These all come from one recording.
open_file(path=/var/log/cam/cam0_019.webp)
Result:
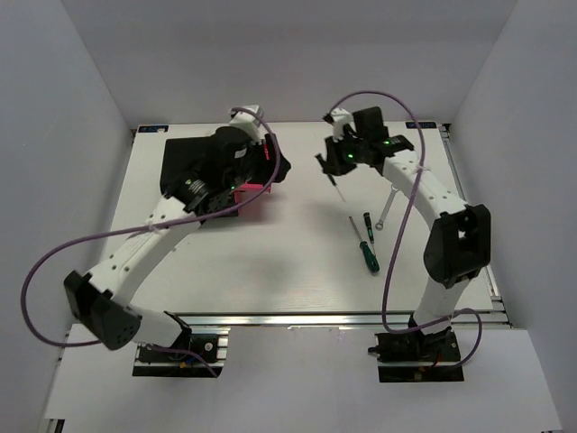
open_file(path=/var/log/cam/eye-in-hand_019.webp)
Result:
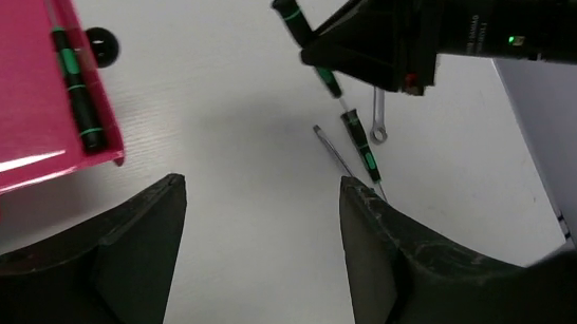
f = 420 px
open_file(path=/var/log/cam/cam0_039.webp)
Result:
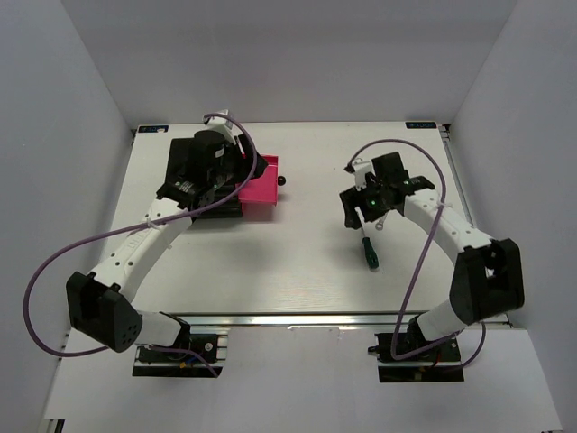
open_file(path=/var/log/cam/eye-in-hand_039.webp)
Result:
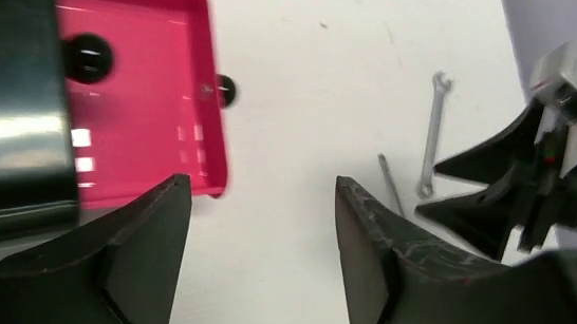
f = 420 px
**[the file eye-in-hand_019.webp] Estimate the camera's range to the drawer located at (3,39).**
28.8 centimeters

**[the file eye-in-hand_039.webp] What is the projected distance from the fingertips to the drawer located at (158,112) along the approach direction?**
14.7 centimeters

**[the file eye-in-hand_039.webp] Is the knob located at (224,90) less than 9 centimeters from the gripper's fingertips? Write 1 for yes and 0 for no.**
0

